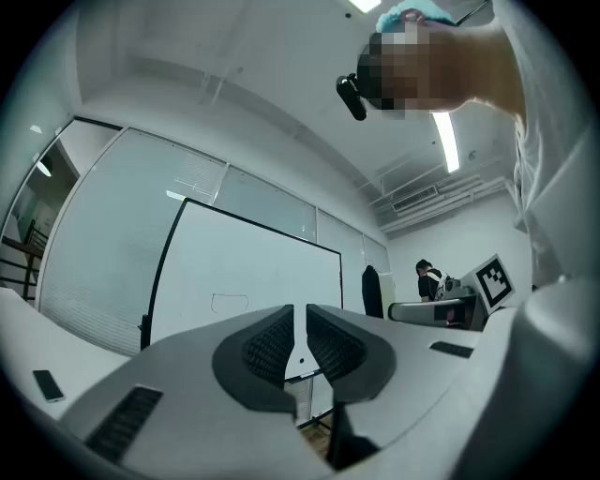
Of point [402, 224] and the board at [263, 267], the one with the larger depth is point [402, 224].
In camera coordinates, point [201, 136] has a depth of 3.3 feet.
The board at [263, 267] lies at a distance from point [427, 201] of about 10.8 feet.
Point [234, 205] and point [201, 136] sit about 2.6 feet from each other.
